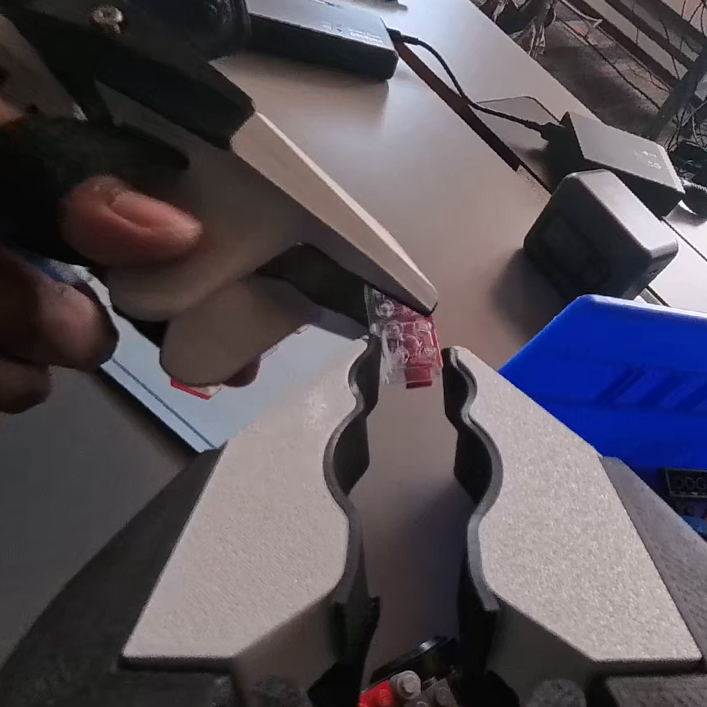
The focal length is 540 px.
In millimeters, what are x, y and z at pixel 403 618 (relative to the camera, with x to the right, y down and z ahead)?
(21, 103, 199)

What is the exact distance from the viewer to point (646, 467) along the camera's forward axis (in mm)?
271

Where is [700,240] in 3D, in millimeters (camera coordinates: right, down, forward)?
(304, -95, 447)

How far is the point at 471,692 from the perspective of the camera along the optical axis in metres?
0.183

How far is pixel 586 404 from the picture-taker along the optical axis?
0.222 metres

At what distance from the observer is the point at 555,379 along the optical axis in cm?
20.8

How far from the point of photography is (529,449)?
3.67 inches

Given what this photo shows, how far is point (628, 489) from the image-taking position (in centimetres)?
8.3

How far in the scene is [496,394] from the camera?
11.0 cm

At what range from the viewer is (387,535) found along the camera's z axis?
0.218 metres

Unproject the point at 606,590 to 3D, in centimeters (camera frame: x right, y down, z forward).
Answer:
(3.4, 3.2, 6.6)

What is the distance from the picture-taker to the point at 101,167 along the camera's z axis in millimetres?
136
